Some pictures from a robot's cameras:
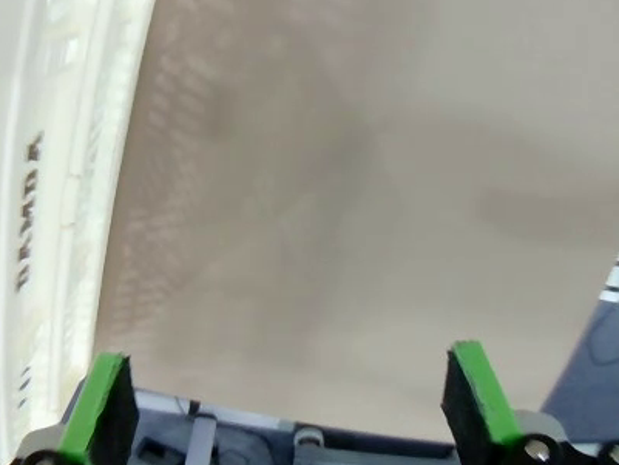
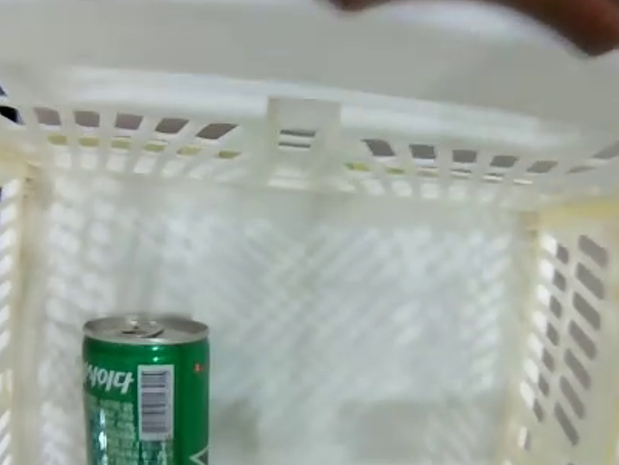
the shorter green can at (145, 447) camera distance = 0.192 m.
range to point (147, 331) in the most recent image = 0.207 m.
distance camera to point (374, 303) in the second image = 0.259 m.
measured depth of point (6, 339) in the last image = 0.231 m.
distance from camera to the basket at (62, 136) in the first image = 0.224 m.
